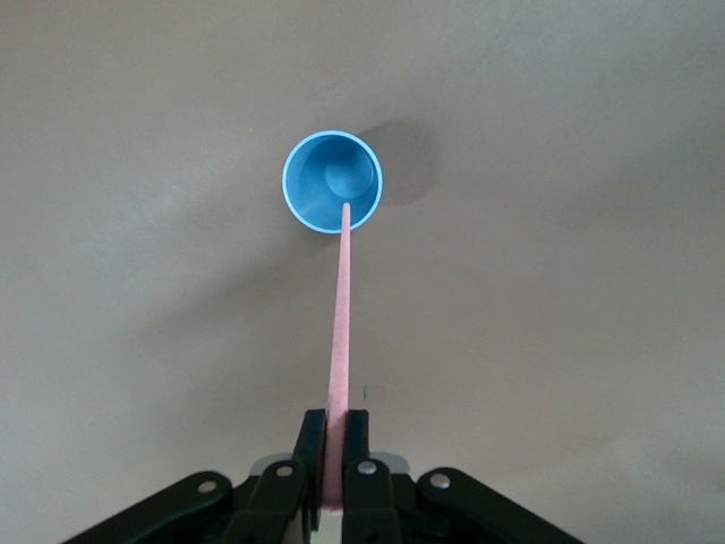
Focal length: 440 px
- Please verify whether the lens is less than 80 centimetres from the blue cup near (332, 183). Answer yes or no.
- yes
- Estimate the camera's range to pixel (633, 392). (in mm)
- 480 millimetres
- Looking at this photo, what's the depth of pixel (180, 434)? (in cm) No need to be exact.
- 57 centimetres
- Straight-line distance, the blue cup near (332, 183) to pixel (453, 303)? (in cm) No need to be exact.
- 18 centimetres
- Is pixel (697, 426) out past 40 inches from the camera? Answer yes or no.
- no
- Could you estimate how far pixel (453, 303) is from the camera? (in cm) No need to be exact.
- 47 centimetres
